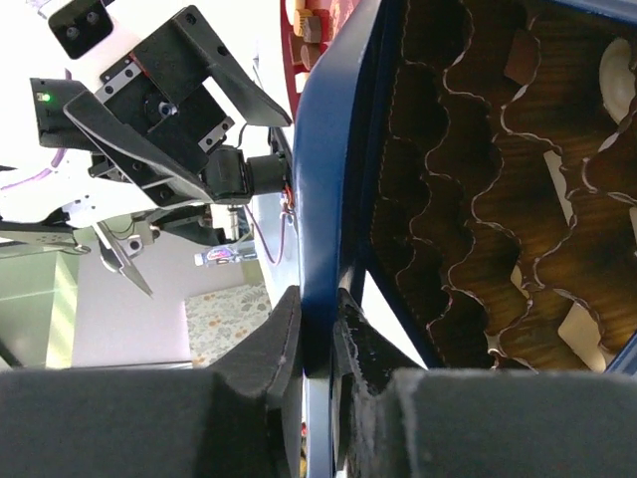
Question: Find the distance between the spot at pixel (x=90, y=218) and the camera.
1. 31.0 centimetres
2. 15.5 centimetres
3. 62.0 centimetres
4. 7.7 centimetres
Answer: 3

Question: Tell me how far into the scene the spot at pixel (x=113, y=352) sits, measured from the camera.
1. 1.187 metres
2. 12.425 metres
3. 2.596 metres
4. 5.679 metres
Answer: 3

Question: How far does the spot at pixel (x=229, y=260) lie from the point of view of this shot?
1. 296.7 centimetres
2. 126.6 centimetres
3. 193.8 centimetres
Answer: 2

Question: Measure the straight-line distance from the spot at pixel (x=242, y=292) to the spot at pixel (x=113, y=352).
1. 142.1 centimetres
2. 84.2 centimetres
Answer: 2

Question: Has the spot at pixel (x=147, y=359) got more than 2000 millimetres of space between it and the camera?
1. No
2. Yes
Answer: 2

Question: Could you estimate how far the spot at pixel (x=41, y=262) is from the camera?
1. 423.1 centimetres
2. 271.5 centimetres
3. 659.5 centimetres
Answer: 2

